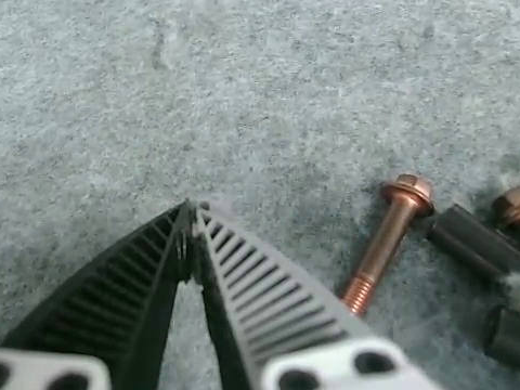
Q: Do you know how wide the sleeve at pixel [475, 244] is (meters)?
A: 0.015
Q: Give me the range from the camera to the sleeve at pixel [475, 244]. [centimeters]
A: 17.1
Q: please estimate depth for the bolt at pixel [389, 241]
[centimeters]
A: 18.1
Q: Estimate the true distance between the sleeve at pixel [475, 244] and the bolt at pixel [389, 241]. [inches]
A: 1.1
